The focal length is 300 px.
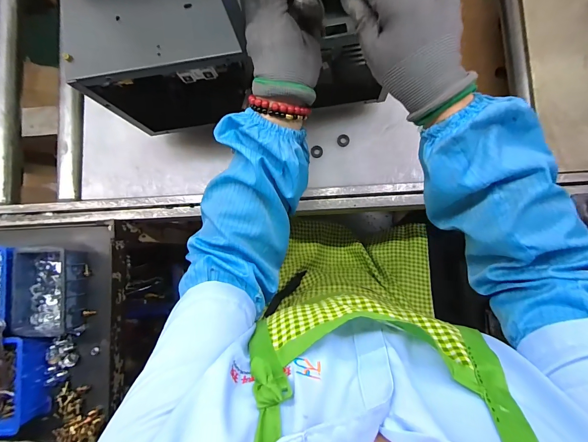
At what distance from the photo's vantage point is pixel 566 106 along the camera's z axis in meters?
0.51

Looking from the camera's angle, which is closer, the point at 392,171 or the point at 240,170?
the point at 240,170

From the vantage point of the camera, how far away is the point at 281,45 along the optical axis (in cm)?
28.2

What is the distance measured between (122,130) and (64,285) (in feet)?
0.96

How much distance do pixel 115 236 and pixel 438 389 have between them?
55.2 centimetres

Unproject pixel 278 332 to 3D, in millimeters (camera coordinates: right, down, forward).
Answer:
(-14, 108, 292)

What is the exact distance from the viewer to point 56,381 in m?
0.54

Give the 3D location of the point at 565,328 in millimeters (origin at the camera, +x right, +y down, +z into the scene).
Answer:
(228, 90, 247)

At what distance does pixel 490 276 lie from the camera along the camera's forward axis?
0.30m

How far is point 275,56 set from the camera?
11.23 inches

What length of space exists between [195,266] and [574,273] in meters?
0.36

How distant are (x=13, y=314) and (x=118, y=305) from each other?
0.500 feet

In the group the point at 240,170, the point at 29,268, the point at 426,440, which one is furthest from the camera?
the point at 29,268

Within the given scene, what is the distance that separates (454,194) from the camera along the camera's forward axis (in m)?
0.28

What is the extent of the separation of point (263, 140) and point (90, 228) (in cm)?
44.1

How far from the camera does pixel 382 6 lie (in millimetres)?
236

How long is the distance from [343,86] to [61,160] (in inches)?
22.53

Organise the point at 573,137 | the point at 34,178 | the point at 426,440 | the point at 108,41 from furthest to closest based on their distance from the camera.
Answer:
the point at 34,178 > the point at 573,137 > the point at 108,41 > the point at 426,440

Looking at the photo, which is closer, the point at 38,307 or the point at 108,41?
the point at 108,41

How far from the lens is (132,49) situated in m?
0.49

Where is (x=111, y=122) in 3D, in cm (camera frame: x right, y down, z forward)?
(-35.0, -19.0, 59.0)

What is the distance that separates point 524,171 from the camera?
0.26m
